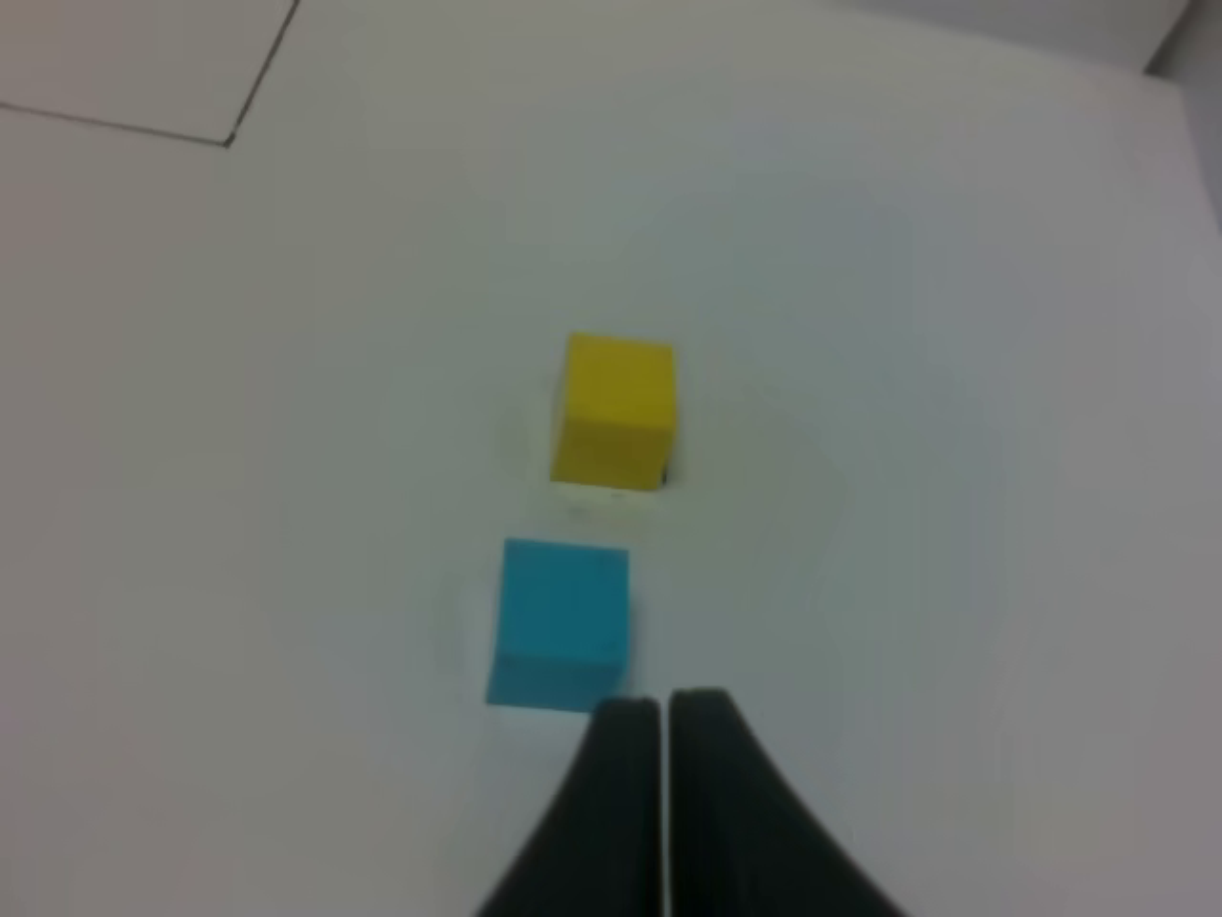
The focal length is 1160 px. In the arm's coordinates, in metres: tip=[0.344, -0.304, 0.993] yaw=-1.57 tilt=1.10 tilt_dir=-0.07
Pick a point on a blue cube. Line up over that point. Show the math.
Blue cube: at (564, 619)
Where the gripper would land: below the image
Error right in the image ≈ 0.018 m
Error up in the image ≈ 0.138 m
Image right, in the arm's axes = (cos(yaw), sin(yaw)) = (cos(-1.57), sin(-1.57)) = (0.001, -1.000)
Image up, in the arm's axes = (-sin(yaw), cos(yaw)) = (1.000, 0.001)
Move = error right × image right + error up × image up = 0.018 × (0.001, -1.000) + 0.138 × (1.000, 0.001) = (0.138, -0.018) m
Target = tip + move = (0.344, -0.304) + (0.138, -0.018) = (0.482, -0.322) m
Length of the move = √(0.138² + (-0.018)²) = 0.139 m
Lined up before the move (within 0.02 m)? 0.139 ≥ 0.02, so no
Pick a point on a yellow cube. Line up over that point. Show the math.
Yellow cube: at (615, 409)
Where the gripper would land: below the image
Error right in the image ≈ 0.034 m
Error up in the image ≈ 0.221 m
Image right, in the arm's axes = (cos(yaw), sin(yaw)) = (cos(-1.57), sin(-1.57)) = (0.001, -1.000)
Image up, in the arm's axes = (-sin(yaw), cos(yaw)) = (1.000, 0.001)
Move = error right × image right + error up × image up = 0.034 × (0.001, -1.000) + 0.221 × (1.000, 0.001) = (0.221, -0.034) m
Target = tip + move = (0.344, -0.304) + (0.221, -0.034) = (0.565, -0.338) m
Length of the move = √(0.221² + (-0.034)²) = 0.224 m
Lined up before the move (within 0.02 m)? 0.224 ≥ 0.02, so no
